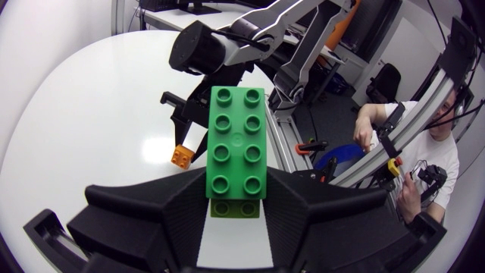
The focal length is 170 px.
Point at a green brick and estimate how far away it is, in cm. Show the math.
Location: (236, 137)
Endpoints: (236, 87), (236, 199)
Apparent span = 199 - 87 = 112 px
Actual span ~ 6.4 cm
Distance = focal length * actual span / apparent span = 170 * 6.4 / 112 = 9.7 cm
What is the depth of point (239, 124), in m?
0.097
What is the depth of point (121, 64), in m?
0.507
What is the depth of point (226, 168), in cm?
8.9
